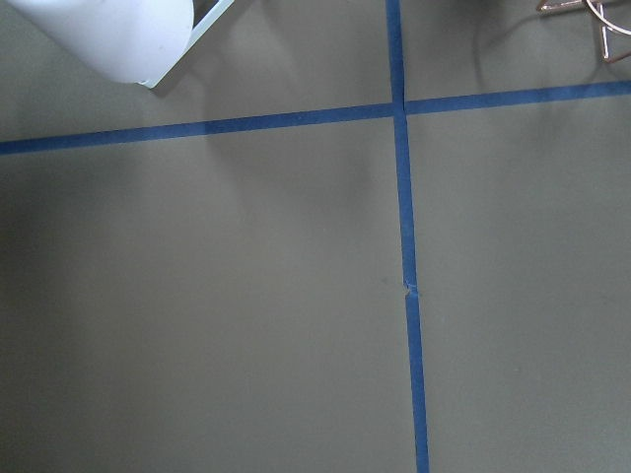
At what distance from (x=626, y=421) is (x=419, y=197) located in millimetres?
238

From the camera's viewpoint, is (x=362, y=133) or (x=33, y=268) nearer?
(x=362, y=133)

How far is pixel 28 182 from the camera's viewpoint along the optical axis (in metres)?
0.360

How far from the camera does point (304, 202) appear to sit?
34.9cm

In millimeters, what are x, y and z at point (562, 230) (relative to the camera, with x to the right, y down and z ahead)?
(182, -7, 339)

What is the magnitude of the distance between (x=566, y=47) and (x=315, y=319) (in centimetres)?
27.0

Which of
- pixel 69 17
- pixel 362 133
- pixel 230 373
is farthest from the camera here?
pixel 230 373

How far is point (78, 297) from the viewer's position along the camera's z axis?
1.209 ft

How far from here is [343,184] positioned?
345mm

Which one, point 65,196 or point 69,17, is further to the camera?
point 65,196

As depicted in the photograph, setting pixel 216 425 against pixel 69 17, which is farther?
pixel 216 425

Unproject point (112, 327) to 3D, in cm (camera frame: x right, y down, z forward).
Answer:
(-16.4, 7.1, 37.0)

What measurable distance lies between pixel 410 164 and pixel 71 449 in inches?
14.34

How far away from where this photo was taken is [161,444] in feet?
1.243

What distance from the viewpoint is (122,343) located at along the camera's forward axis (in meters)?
0.371

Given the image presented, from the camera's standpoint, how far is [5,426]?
386 mm

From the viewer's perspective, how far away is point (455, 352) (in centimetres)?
35.5

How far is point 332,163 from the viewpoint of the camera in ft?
1.129

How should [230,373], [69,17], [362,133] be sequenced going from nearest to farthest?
1. [69,17]
2. [362,133]
3. [230,373]

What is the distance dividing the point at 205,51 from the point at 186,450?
1.041 ft

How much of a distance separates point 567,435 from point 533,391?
0.045 meters

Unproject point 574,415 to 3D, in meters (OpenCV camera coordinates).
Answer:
(0.201, 0.137, 0.355)

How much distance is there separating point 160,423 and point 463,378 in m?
0.247
